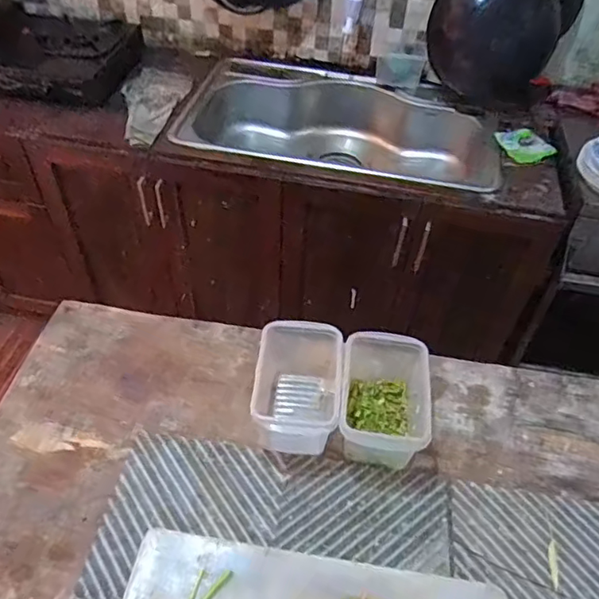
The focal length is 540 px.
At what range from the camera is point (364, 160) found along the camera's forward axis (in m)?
1.695

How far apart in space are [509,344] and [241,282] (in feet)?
2.569

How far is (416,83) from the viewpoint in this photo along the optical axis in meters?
1.560

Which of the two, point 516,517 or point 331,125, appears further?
point 331,125

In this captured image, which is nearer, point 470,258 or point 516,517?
point 516,517

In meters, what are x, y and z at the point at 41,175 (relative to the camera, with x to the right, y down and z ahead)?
(-0.689, -0.332, 1.445)

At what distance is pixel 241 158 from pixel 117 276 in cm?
56.6

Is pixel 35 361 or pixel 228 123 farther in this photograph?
pixel 228 123

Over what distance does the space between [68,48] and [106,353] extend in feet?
3.817

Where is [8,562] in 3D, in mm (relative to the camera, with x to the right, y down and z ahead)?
(-323, 292, 599)

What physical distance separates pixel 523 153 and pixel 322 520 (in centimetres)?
109.2

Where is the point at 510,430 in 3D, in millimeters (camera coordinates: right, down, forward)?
(283, 176, 725)

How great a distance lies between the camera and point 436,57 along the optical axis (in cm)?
142.8

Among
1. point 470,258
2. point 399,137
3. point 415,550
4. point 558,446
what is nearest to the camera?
point 415,550

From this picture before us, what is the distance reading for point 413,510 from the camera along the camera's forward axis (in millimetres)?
641

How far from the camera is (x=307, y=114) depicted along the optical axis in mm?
1655

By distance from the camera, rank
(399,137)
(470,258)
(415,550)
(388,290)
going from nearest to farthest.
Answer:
1. (415,550)
2. (470,258)
3. (388,290)
4. (399,137)

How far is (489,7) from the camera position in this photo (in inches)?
51.50

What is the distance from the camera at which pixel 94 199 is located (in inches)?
57.78

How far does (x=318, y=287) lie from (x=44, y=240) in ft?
2.831

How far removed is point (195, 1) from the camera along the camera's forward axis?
1633 mm

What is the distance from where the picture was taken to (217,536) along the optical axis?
613 millimetres

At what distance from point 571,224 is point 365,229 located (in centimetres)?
48.3
